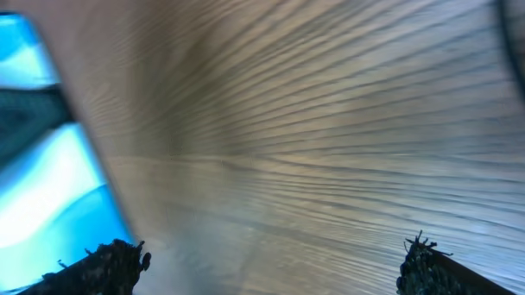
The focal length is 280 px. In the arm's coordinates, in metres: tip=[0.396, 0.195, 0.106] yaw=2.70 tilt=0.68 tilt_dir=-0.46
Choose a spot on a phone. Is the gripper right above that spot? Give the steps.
Phone: pixel (62, 216)
Where the gripper would land: (388, 152)
Error right in the image ≈ -0.126 m
Error up in the image ≈ -0.024 m
Image right, in the arm's axes = (cos(yaw), sin(yaw)) = (cos(2.70), sin(2.70)) = (-0.904, 0.427)
Image up, in the arm's axes = (-sin(yaw), cos(yaw)) = (-0.427, -0.904)
Move = error right × image right + error up × image up = -0.126 × (-0.904, 0.427) + (-0.024) × (-0.427, -0.904) = (0.124, -0.032) m
New position = tip + move = (0.396, 0.195) + (0.124, -0.032) = (0.520, 0.163) m
Length of the move = √(0.124² + (-0.032)²) = 0.128 m
Lined up (within 0.02 m)? 0.128 ≥ 0.02, so no
